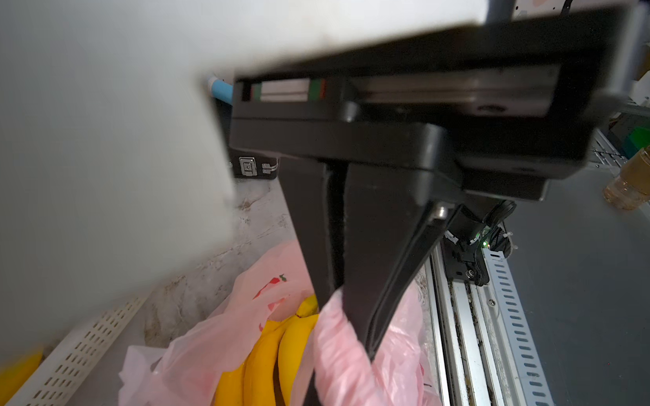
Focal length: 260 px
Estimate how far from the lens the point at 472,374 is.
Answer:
Approximately 33.9 cm.
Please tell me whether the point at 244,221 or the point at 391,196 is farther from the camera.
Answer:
I'd go with the point at 244,221.
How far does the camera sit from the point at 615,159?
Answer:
Roughly 69.5 cm from the viewpoint.
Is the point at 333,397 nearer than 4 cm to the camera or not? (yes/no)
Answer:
no
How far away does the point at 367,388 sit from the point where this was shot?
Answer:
I'd say 6.7 cm.
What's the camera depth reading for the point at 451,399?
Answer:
I'd estimate 32.3 cm.
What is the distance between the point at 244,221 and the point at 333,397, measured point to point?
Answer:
I get 42.7 cm.
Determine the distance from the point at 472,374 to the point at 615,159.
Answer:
It's about 76.0 cm.
